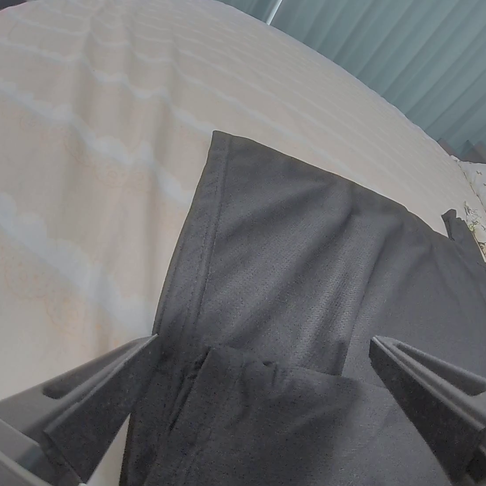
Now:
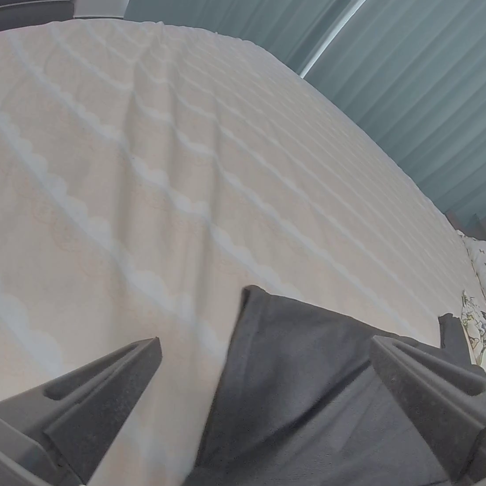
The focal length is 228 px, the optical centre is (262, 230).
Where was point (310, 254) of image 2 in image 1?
[283, 136]
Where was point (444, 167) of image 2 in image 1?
[429, 94]
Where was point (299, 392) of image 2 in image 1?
[284, 244]
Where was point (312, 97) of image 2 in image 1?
[279, 36]
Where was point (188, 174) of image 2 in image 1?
[147, 77]
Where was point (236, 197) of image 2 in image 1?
[198, 92]
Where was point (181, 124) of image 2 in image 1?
[139, 49]
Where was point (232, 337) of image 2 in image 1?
[197, 189]
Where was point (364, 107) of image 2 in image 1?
[337, 44]
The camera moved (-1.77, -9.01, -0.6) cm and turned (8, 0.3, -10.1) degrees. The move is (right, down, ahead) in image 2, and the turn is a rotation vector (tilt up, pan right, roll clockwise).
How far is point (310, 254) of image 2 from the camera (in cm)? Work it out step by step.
Match in image 1: (283, 136)
Lens distortion: too large to triangulate
Estimated depth ≈ 25.5 cm
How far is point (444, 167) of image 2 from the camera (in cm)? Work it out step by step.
Match in image 1: (429, 94)
Lens distortion: too large to triangulate
Estimated depth ≈ 127.7 cm
